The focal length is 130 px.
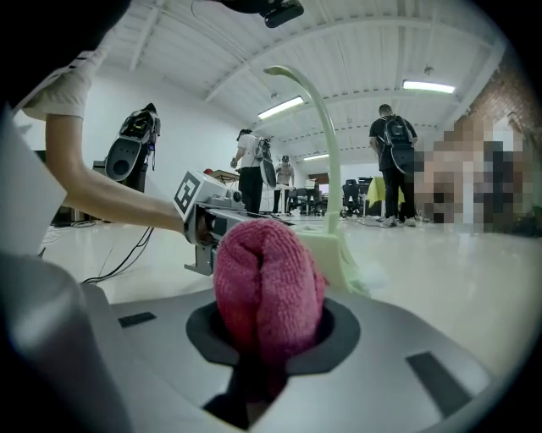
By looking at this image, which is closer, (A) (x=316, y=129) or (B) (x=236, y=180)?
(B) (x=236, y=180)

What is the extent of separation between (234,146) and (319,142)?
315.4cm

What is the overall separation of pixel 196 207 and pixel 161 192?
253.3 centimetres

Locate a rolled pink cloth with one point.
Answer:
[267,292]

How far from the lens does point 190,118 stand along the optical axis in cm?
197.1

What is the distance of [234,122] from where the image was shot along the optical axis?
2.81 m

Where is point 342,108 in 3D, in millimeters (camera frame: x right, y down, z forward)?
(1622, -2605, 2298)

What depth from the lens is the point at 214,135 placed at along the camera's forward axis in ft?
8.11

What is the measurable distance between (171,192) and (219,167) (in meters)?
1.20

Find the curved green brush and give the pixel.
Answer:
[332,170]

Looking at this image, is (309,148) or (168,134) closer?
(168,134)

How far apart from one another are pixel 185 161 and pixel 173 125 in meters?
0.79

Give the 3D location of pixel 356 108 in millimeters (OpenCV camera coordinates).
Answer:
(1932, -2559, 2149)

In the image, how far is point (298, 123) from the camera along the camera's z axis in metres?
3.33

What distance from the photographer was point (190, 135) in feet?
6.75

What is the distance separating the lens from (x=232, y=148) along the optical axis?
2.90 metres

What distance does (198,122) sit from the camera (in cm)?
211.3

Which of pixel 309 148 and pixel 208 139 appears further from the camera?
pixel 309 148

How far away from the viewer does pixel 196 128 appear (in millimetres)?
2104
